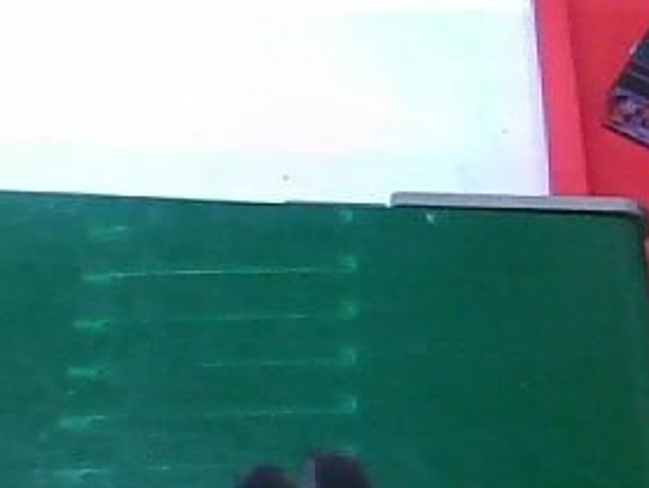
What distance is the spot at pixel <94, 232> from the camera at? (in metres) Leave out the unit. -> 0.336
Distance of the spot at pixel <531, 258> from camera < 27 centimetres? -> no
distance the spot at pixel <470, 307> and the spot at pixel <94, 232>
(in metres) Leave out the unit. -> 0.112
